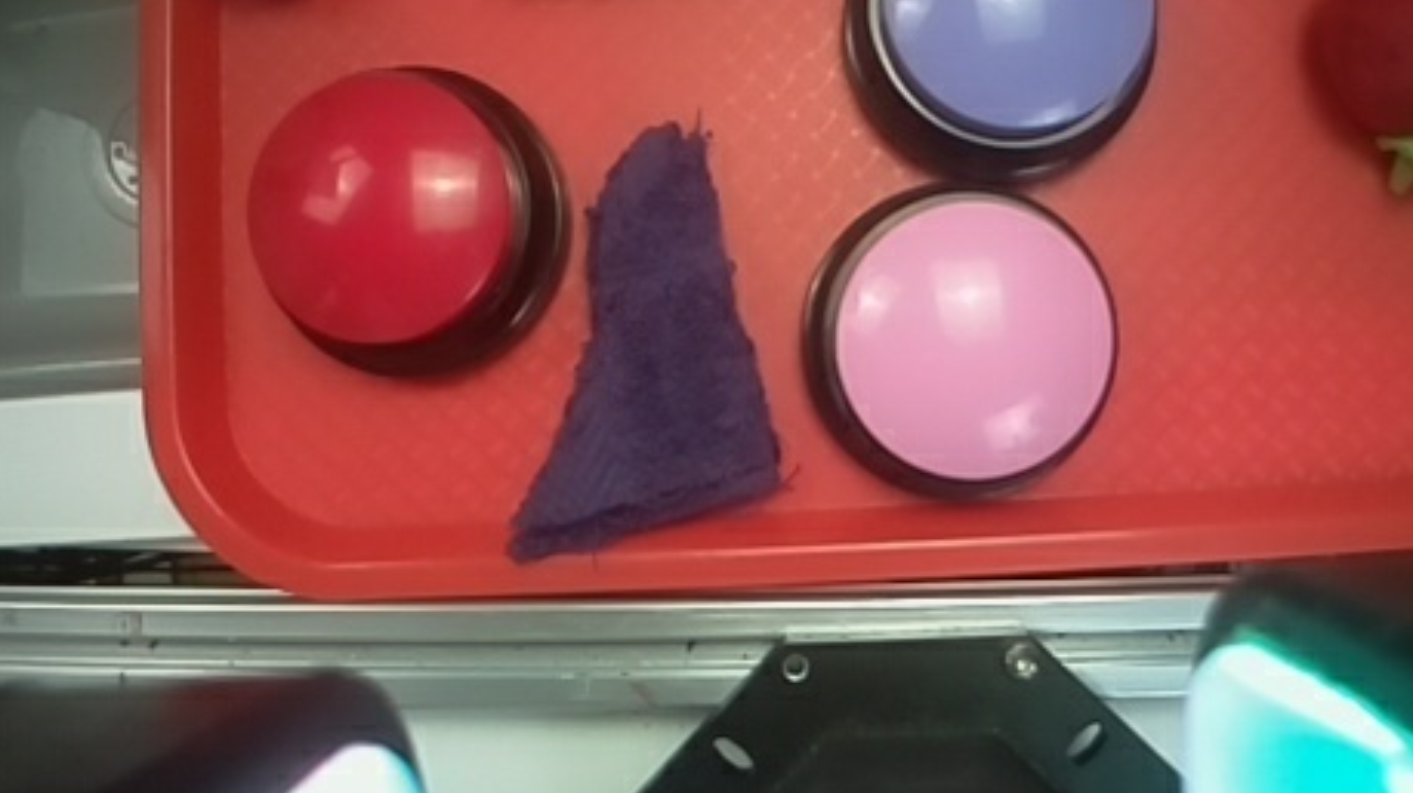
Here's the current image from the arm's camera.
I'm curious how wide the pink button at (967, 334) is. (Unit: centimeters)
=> 7.8 centimeters.
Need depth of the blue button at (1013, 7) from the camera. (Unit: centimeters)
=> 25.3 centimeters.
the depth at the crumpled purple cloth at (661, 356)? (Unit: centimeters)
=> 26.9 centimeters.
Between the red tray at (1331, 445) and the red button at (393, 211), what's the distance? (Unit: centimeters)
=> 26.2 centimeters.
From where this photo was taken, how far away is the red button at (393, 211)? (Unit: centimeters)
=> 24.9 centimeters.
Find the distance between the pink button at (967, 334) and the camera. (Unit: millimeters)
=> 251 millimeters.
